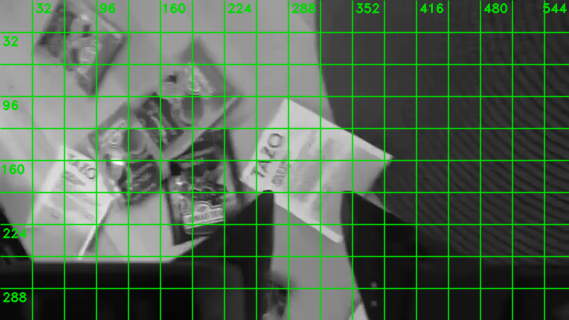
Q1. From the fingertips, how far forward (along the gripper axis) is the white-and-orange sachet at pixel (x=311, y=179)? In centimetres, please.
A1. About 8.1 cm

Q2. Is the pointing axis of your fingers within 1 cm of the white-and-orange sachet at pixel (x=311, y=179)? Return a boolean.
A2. False

